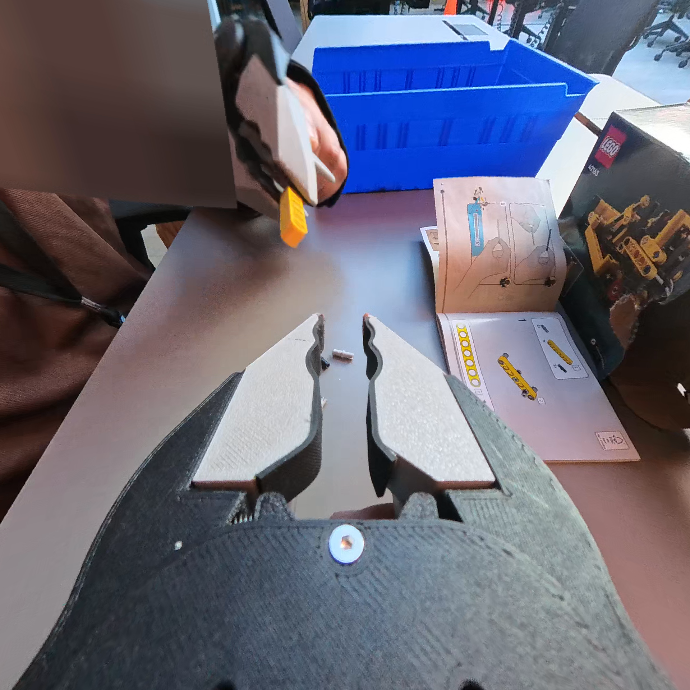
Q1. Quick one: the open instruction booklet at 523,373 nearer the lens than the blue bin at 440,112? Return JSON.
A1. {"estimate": true}

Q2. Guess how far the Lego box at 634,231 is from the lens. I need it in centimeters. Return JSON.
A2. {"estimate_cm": 18.0}

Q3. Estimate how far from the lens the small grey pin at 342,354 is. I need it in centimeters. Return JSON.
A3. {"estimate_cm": 22.2}

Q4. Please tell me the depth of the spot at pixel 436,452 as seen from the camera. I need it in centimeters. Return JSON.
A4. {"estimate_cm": 7.0}

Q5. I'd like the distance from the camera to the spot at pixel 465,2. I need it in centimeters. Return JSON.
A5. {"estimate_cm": 458.8}

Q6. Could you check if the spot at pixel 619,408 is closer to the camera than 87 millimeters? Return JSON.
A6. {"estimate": false}

